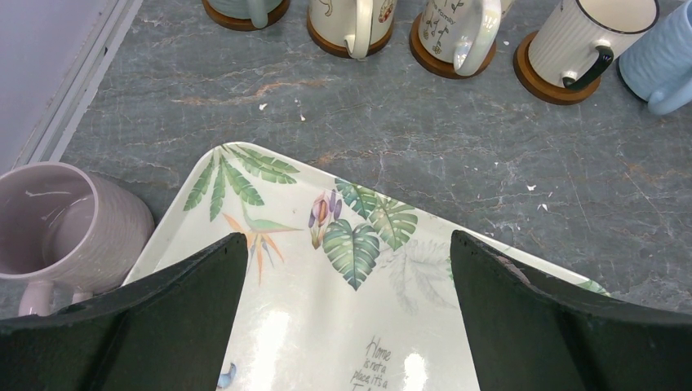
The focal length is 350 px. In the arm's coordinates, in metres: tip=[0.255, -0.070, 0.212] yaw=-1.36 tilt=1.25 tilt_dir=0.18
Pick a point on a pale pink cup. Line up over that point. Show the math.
Pale pink cup: pixel (75, 221)
Where the gripper would land: (331, 291)
Gap right in the image ~ -0.244 m
Gap up in the image ~ 0.063 m
Image right, in the arm's axes = (cos(yaw), sin(yaw)) = (cos(-1.36), sin(-1.36)) = (0.209, -0.978)
Image up, in the arm's axes = (-sin(yaw), cos(yaw)) = (0.978, 0.209)
Move = gap right * image right + gap up * image up = -0.244 * (0.209, -0.978) + 0.063 * (0.978, 0.209) = (0.011, 0.252) m
Target = tip + move = (0.255, -0.070) + (0.011, 0.252) = (0.266, 0.182) m
Distance to move = sqrt(0.011**2 + 0.252**2) = 0.252 m
Lined up before moving (within 0.02 m)? 0.252 >= 0.02, so no
